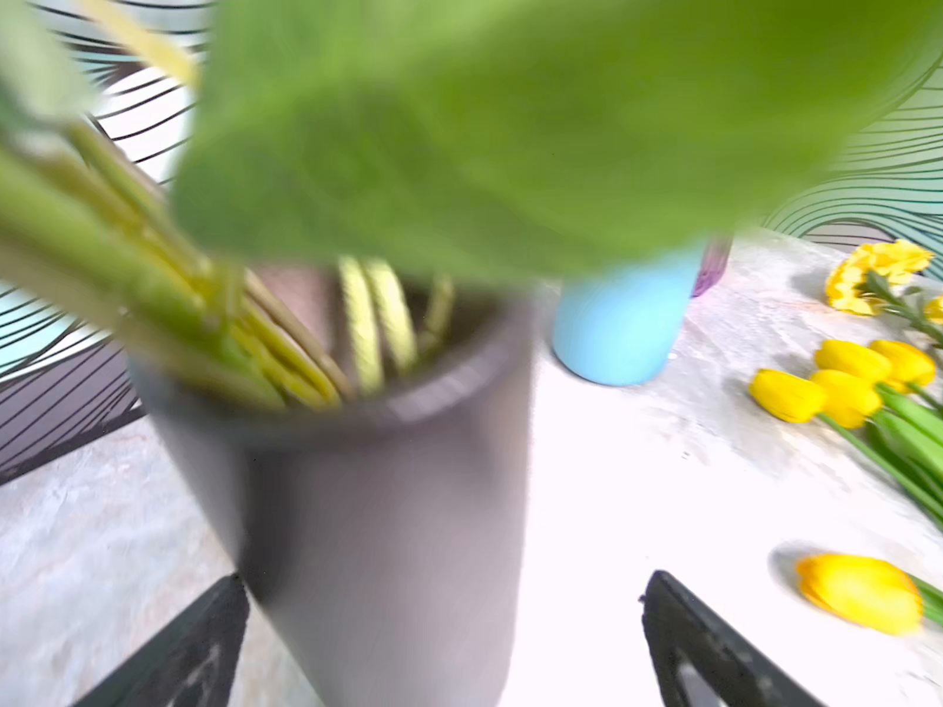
Along the tool axis, the blue vase sits beyond the tool tip by 22 cm.
The off-center distance of the blue vase from the gripper centerline is 13 cm right.
